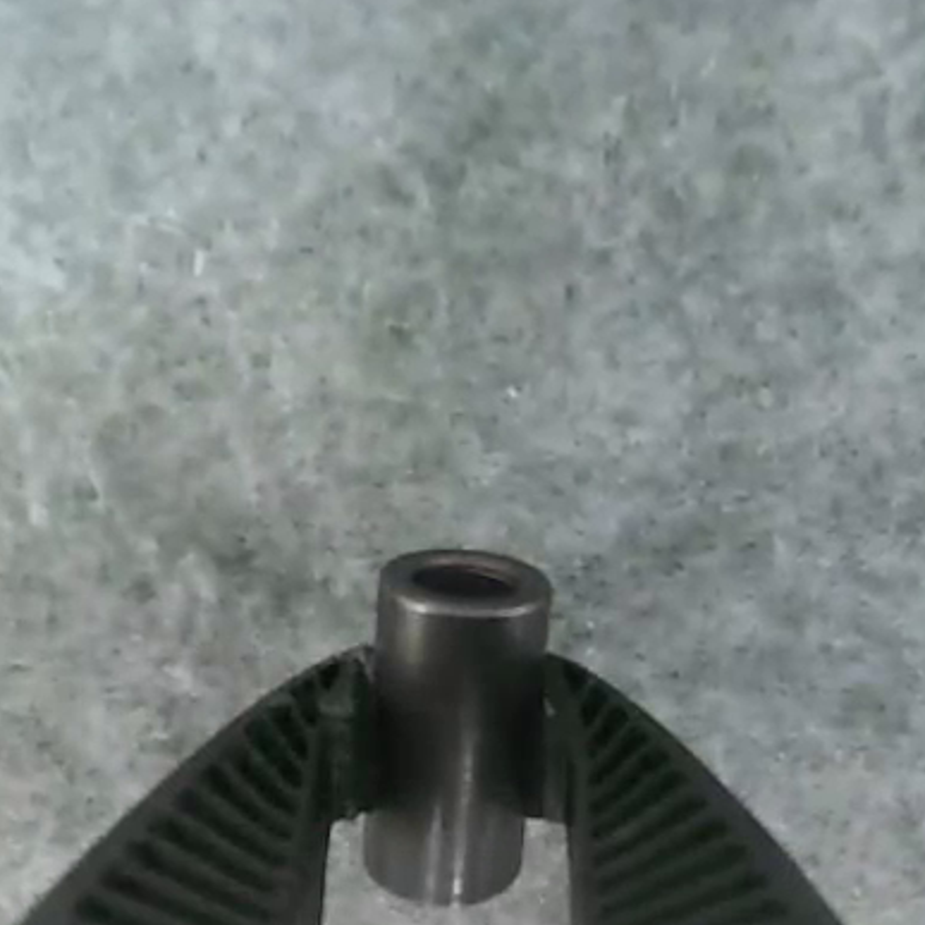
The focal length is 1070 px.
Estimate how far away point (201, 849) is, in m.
0.093
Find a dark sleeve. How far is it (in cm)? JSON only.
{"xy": [457, 754], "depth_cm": 11.3}
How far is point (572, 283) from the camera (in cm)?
12.7
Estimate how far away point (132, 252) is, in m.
0.129
